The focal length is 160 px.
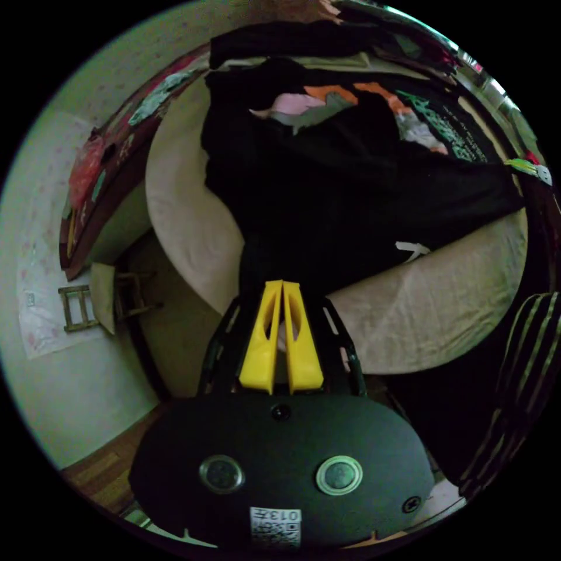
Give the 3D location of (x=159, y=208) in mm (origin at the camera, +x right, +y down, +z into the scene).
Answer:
(-202, -125, 207)

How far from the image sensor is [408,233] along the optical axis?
0.14 meters

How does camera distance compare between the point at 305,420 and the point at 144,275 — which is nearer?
the point at 305,420

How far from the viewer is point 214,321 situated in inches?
40.98

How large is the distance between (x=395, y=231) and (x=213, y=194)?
0.735ft

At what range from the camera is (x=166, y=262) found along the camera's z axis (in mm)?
1064

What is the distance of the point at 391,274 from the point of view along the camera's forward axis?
154mm

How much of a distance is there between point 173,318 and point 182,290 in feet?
0.80

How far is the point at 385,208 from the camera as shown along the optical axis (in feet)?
0.48

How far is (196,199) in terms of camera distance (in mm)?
193

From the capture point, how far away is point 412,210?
0.14 metres

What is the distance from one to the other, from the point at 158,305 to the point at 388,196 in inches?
58.26

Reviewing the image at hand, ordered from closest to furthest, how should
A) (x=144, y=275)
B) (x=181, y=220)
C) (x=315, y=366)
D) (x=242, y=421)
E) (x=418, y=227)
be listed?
(x=242, y=421) < (x=315, y=366) < (x=418, y=227) < (x=181, y=220) < (x=144, y=275)

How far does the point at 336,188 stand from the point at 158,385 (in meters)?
1.81

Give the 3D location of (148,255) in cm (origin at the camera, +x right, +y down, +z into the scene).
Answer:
(-112.1, -24.9, 108.9)

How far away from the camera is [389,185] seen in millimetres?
136

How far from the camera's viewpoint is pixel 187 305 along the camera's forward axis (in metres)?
1.07

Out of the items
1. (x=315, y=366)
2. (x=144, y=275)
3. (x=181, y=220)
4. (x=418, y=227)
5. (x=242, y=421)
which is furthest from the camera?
(x=144, y=275)

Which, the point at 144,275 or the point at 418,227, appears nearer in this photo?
the point at 418,227

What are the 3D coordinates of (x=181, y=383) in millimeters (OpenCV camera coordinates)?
(-878, 848, 1117)

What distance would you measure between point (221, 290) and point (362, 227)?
0.17m

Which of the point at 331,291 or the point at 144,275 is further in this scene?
the point at 144,275

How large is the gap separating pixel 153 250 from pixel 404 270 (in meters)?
1.52
